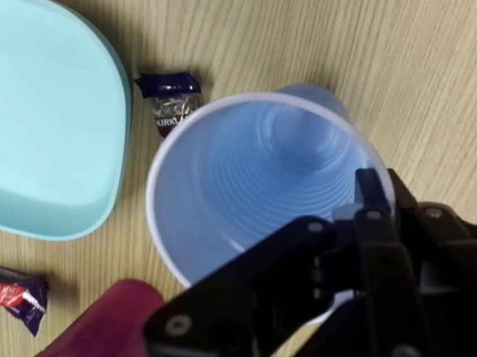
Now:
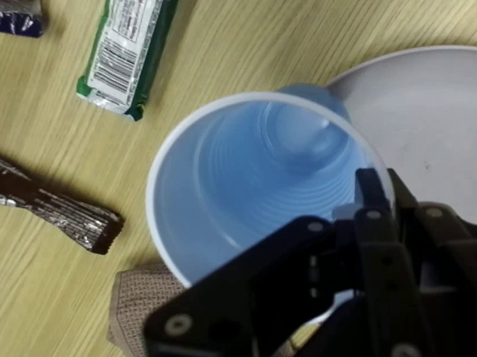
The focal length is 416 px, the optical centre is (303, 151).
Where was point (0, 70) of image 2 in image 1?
hidden
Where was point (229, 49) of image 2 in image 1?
hidden
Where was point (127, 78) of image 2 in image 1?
hidden
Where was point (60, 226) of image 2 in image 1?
out of view
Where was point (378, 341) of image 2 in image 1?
on the gripper
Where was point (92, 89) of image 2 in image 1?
hidden
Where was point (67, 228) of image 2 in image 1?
out of view
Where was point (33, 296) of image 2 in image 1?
out of view
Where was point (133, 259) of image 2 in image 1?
out of view
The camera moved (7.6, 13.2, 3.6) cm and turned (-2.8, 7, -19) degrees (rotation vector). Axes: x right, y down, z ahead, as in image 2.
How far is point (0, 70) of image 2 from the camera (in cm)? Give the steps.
In image 1: hidden, so can't triangulate
Estimated depth ≈ 32.1 cm
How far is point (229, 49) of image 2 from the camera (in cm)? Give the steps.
In image 1: hidden, so can't triangulate
Estimated depth ≈ 29.4 cm
